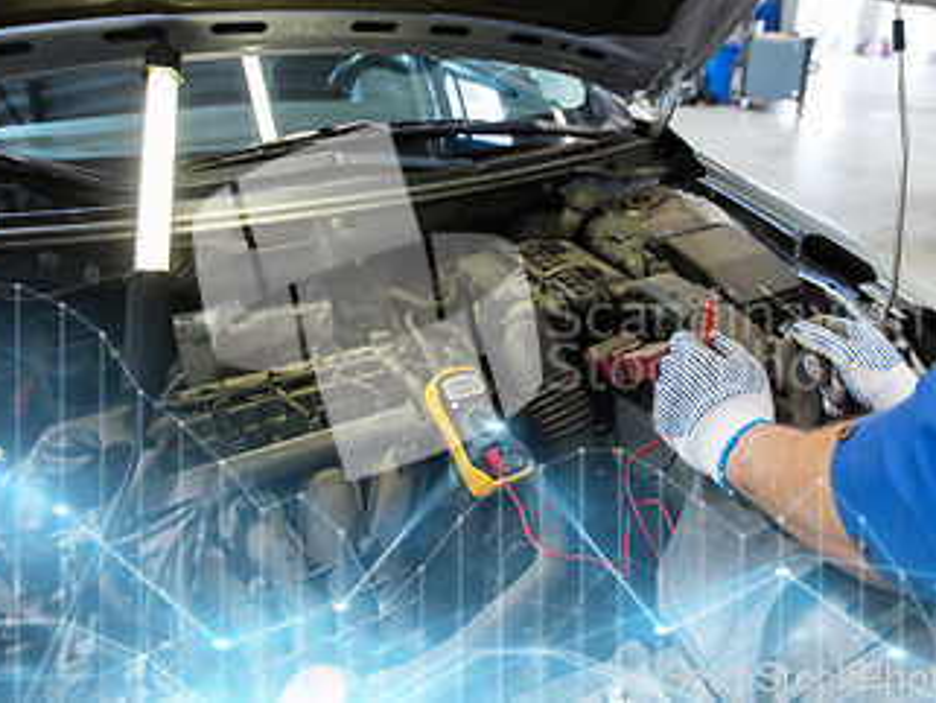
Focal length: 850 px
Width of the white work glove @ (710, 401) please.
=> About 12.0 cm.
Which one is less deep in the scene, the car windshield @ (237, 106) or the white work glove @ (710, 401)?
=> The white work glove.
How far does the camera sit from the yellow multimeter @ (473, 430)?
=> About 93.6 cm.
